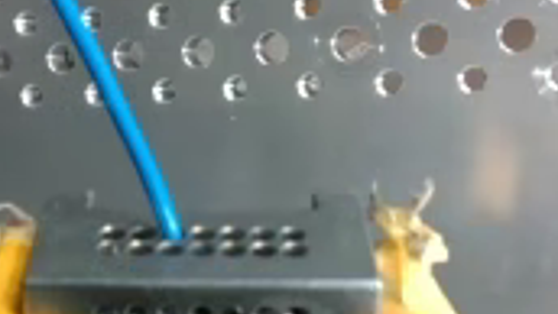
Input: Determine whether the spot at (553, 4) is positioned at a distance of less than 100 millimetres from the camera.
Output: No
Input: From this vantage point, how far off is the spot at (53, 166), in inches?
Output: Roughly 10.7 inches
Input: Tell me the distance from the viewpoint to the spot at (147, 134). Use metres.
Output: Roughly 0.264 metres
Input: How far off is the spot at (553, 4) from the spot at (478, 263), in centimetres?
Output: Roughly 6.5 centimetres
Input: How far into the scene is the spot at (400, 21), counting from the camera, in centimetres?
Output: Roughly 24.6 centimetres
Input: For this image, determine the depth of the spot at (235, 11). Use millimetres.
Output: Roughly 258 millimetres
